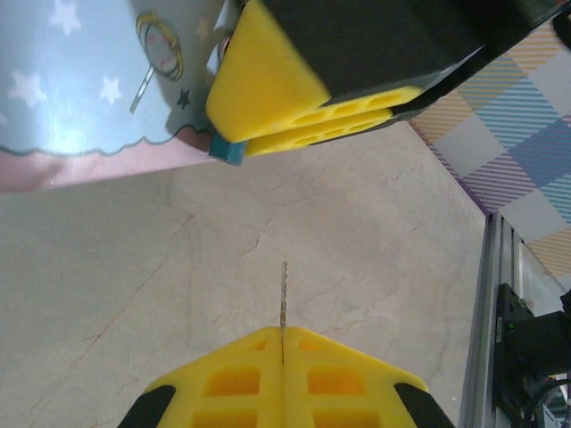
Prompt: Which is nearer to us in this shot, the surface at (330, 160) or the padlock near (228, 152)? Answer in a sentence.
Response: The padlock near (228, 152) is nearer.

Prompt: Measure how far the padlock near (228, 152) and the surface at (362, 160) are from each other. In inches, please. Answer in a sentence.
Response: The distance is about 13.6 in.

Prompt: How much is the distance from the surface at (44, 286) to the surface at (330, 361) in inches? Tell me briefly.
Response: Around 6.4 in, point to point.

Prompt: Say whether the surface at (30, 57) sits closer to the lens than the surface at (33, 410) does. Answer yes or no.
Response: yes

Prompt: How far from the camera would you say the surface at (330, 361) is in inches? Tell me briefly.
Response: Approximately 2.8 in.

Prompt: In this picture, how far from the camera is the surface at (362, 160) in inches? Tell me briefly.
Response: 17.1 in, roughly.

